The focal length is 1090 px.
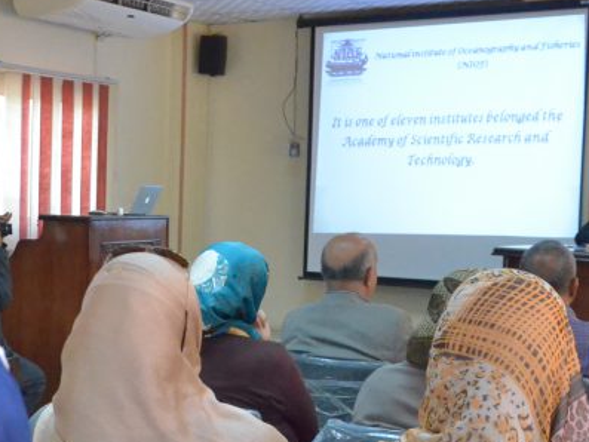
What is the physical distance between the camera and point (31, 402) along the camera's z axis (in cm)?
443

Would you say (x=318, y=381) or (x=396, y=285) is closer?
(x=318, y=381)

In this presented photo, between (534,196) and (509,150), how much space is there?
1.18 ft

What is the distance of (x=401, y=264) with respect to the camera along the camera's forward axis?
8392 mm

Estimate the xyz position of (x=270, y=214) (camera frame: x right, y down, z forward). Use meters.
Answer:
(-0.20, -0.05, 9.03)

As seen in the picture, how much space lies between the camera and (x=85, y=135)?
26.1 ft

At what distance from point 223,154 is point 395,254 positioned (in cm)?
179

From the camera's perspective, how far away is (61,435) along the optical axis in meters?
1.89

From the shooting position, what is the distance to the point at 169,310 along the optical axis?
1917 mm

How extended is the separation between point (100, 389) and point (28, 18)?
19.7ft

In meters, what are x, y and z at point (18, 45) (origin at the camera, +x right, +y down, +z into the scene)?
(-1.89, -1.22, 7.39)

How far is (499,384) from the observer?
5.05 ft

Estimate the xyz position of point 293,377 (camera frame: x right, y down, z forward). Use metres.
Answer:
(-0.01, 0.38, 2.64)

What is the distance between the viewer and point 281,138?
29.5ft

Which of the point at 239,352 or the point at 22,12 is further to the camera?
the point at 22,12

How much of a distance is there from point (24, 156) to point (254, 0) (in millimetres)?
2050

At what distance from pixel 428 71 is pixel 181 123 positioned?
2.09 meters

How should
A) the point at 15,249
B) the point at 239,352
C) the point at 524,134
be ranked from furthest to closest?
the point at 524,134 → the point at 15,249 → the point at 239,352

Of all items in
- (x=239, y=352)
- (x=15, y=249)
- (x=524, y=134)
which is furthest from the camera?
(x=524, y=134)

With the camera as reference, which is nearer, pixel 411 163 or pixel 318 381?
pixel 318 381

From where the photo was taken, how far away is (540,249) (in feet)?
11.7

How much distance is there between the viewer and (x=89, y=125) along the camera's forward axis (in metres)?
8.00

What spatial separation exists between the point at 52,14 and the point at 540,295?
6.02m
